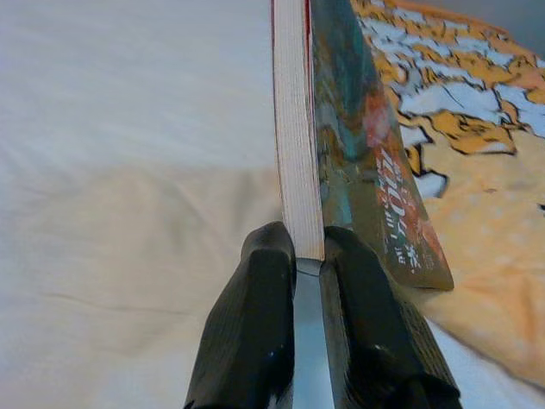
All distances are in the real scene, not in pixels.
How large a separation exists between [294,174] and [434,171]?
0.950 feet

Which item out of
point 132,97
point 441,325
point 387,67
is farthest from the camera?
point 387,67

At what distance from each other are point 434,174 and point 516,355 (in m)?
0.17

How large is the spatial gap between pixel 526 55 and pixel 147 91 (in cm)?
98.4

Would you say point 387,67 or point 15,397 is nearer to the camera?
point 15,397

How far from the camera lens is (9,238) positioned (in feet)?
0.68

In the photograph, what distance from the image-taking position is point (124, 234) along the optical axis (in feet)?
0.74

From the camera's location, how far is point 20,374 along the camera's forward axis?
0.522 ft

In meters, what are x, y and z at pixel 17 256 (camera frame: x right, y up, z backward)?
(-0.144, -0.030, -0.198)

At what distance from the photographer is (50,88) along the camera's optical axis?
336 mm

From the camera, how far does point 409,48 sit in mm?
700

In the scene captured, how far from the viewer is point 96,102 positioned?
13.20 inches

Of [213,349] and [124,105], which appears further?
[124,105]

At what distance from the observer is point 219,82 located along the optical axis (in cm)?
42.5

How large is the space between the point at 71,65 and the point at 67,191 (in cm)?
21.1

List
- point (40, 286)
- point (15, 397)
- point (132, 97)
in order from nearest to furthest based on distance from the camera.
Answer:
point (15, 397) → point (40, 286) → point (132, 97)

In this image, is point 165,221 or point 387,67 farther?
point 387,67

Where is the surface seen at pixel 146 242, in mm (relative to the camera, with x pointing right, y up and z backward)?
(-81, -25, -224)

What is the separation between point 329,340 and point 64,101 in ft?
1.13

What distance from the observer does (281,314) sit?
0.06 m

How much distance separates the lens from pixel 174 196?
261 millimetres

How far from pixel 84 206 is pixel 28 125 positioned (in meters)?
0.11

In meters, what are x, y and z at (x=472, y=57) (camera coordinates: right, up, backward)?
(0.449, 0.329, -0.773)
